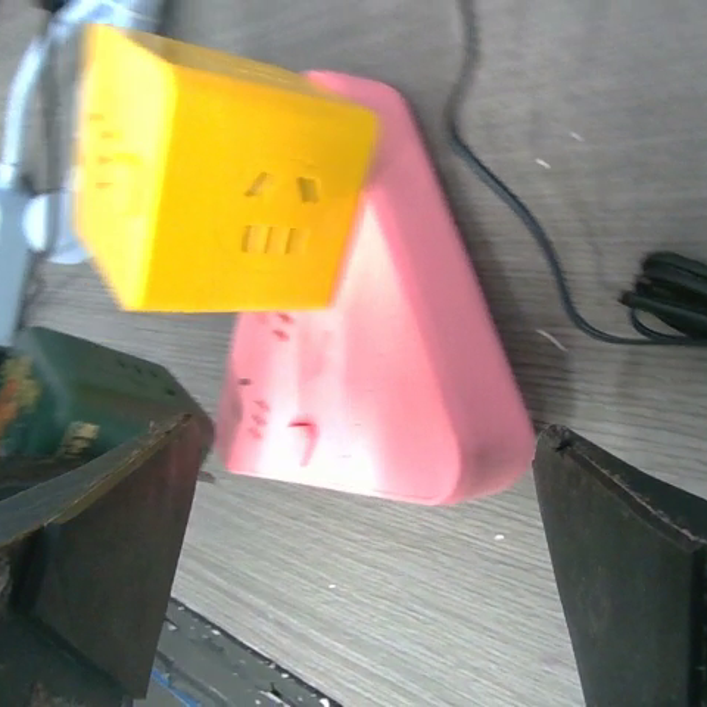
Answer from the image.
Prompt: Is 4 in of forward travel enough to carry the fingertips beyond the point where they line up with the yellow cube adapter located at column 226, row 153? Answer yes or no.
Response: yes

Prompt: quick one: does the yellow cube adapter located at column 226, row 153 move right or left to get to the pink power strip located at column 373, row 401?
Response: right

Prompt: Up or down: where is the pink power strip located at column 373, row 401 in the image relative to the yellow cube adapter located at column 226, row 153?
Response: down

Prompt: Does moving the gripper forward 0.4 in result in the fingertips passing the pink power strip located at column 373, row 401? Answer yes or no.
Response: no

